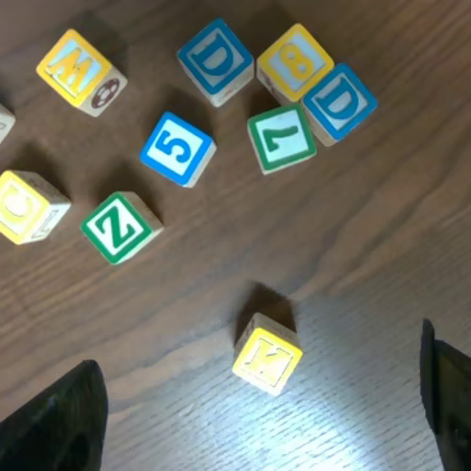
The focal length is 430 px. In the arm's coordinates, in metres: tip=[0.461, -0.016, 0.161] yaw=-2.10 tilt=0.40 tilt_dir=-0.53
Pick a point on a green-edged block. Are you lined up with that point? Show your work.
Green-edged block: pixel (279, 128)
Spot straight below the gripper: (252, 281)
Error right in the image ≈ 0.013 m
Error up in the image ≈ 0.086 m
Image right, in the arm's axes = (cos(yaw), sin(yaw)) = (cos(-2.10), sin(-2.10)) = (-0.505, -0.863)
Image up, in the arm's axes = (-sin(yaw), cos(yaw)) = (0.863, -0.505)
Move = error right × image right + error up × image up = 0.013 × (-0.505, -0.863) + 0.086 × (0.863, -0.505) = (0.068, -0.055) m
Goal = tip + move = (0.461, -0.016) + (0.068, -0.055) = (0.529, -0.071) m
Length of the move = √(0.068² + (-0.055)²) = 0.087 m
Lined up (within 0.02 m)? 0.087 ≥ 0.02, so no
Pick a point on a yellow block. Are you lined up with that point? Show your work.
Yellow block: pixel (73, 67)
Spot straight below the gripper: (252, 281)
Error right in the image ≈ -0.095 m
Error up in the image ≈ 0.117 m
Image right, in the arm's axes = (cos(yaw), sin(yaw)) = (cos(-2.10), sin(-2.10)) = (-0.505, -0.863)
Image up, in the arm's axes = (-sin(yaw), cos(yaw)) = (0.863, -0.505)
Move = error right × image right + error up × image up = -0.095 × (-0.505, -0.863) + 0.117 × (0.863, -0.505) = (0.149, 0.023) m
Goal = tip + move = (0.461, -0.016) + (0.149, 0.023) = (0.610, 0.007) m
Length of the move = √(0.149² + 0.023²) = 0.151 m
Lined up (within 0.02 m)? 0.151 ≥ 0.02, so no
